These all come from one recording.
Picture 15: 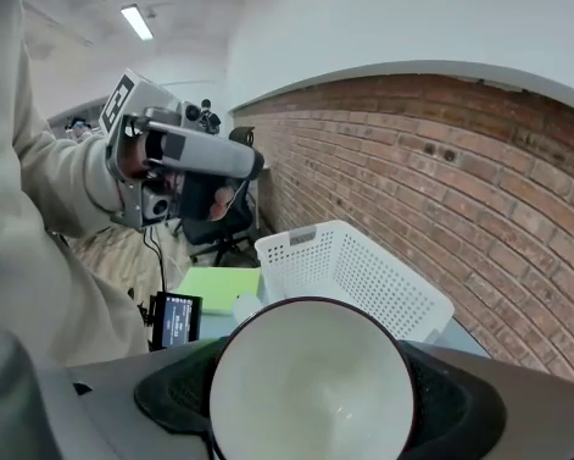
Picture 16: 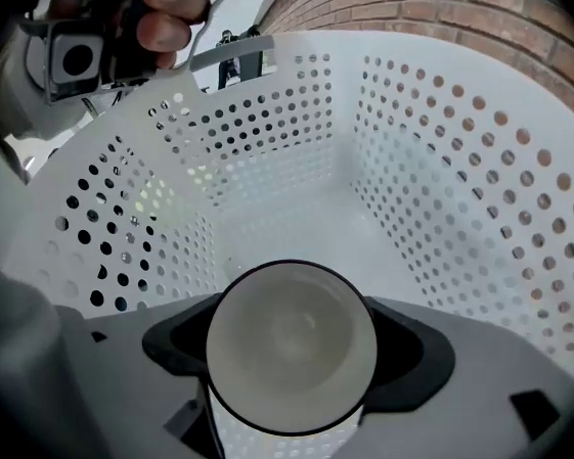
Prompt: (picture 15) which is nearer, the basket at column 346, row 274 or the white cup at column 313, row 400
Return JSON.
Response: {"answer": "white cup"}

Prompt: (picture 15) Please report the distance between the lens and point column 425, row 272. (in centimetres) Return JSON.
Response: {"answer_cm": 51.3}

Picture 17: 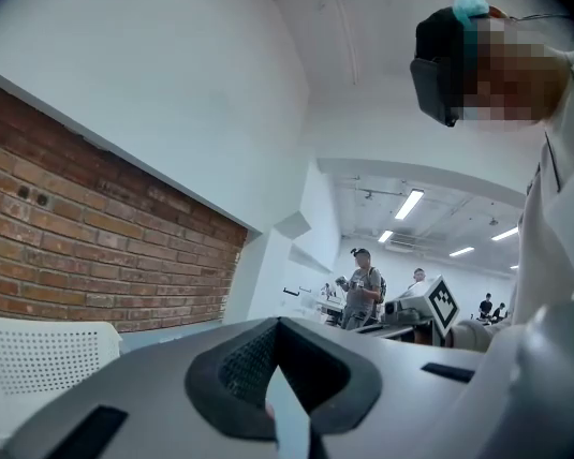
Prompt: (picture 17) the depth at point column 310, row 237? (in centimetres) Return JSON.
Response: {"answer_cm": 179.7}

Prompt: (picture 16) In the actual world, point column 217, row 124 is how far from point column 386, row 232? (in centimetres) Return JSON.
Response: {"answer_cm": 22.8}

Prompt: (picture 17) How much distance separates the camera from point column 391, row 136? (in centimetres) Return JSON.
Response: {"answer_cm": 115.5}

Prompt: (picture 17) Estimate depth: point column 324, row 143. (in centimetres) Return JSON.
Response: {"answer_cm": 132.2}

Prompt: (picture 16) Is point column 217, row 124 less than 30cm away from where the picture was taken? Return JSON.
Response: {"answer": true}

